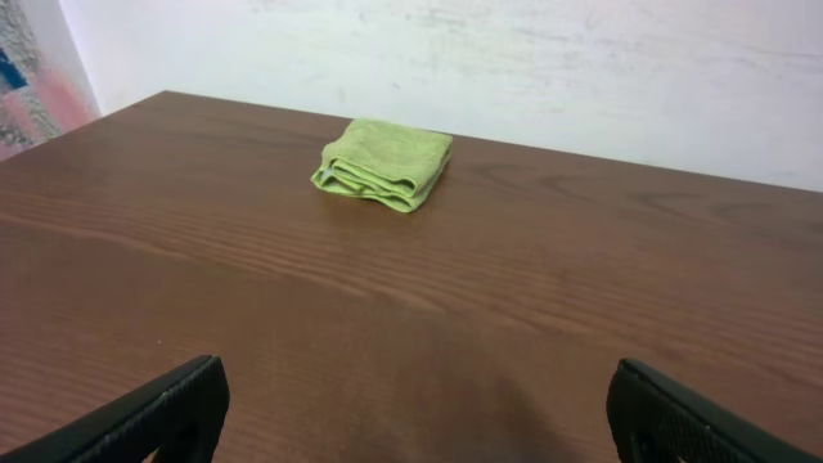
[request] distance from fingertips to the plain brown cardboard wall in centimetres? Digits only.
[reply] no plain brown cardboard wall in this image
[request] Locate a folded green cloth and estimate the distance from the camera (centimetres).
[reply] [383, 162], 45.8 cm
